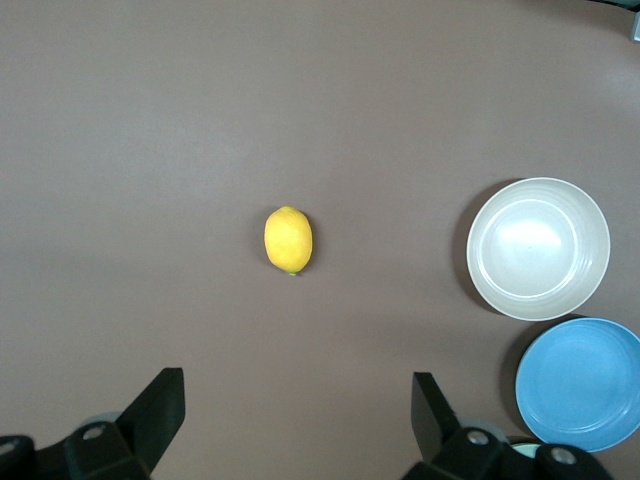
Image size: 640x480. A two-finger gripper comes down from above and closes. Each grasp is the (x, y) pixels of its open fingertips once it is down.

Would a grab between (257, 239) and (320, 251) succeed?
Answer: Yes

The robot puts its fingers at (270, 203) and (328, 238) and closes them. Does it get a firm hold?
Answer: No

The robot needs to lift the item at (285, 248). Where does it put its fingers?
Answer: [[259, 240], [320, 240]]

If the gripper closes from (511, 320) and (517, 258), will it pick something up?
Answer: Yes

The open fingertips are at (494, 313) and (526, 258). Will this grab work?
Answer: Yes

